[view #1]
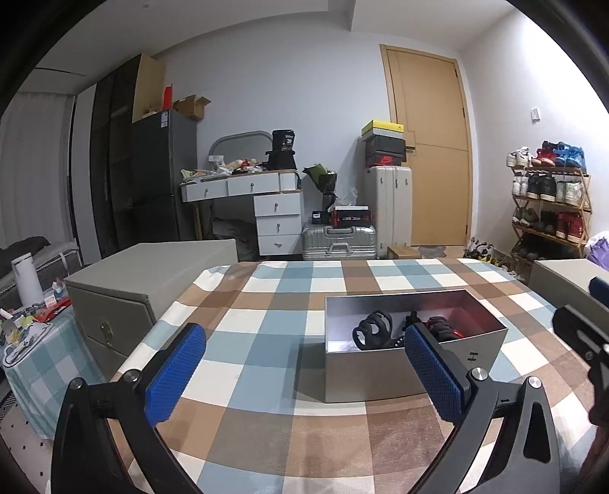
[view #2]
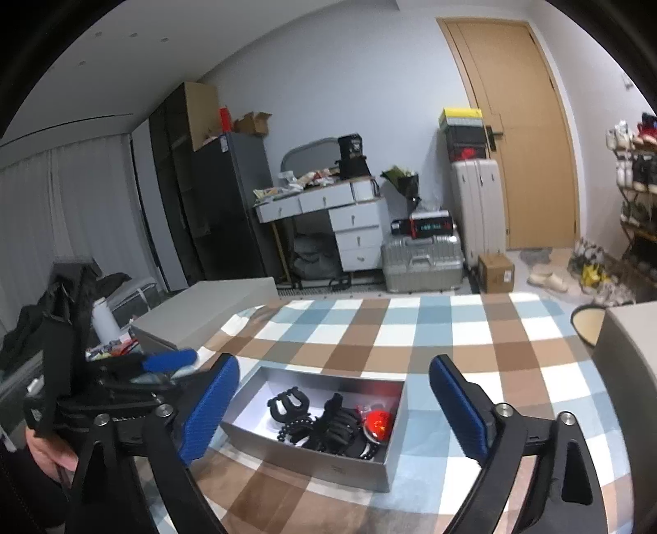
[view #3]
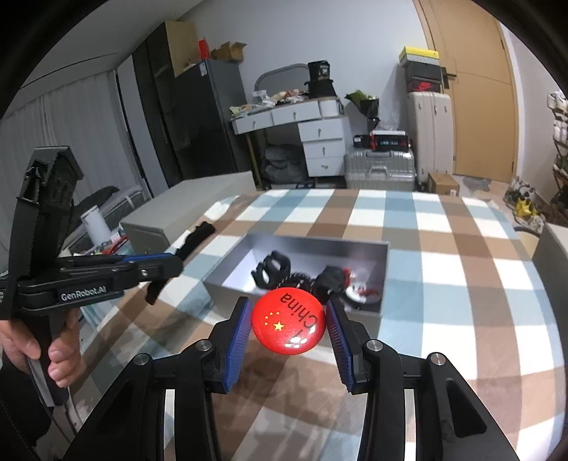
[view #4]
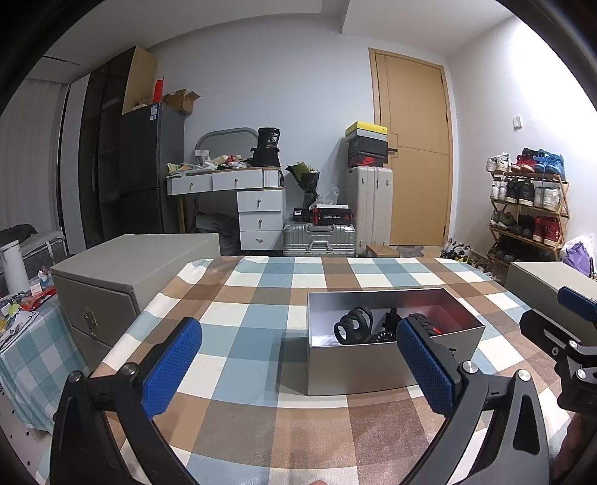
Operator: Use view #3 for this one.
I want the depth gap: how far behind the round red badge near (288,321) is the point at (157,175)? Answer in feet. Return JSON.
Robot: {"result_ft": 7.9}
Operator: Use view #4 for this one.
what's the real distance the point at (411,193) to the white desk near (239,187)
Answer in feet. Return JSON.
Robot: {"result_ft": 5.4}
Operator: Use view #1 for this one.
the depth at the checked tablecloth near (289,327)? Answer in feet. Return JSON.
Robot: {"result_ft": 1.0}
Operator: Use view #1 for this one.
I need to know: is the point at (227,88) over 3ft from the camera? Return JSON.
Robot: {"result": true}
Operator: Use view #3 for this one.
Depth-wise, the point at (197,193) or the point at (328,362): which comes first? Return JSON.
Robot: {"result": "point at (328,362)"}
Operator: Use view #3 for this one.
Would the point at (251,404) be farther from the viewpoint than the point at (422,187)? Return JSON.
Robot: {"result": false}
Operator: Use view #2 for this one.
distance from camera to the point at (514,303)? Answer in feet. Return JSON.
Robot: {"result_ft": 1.3}
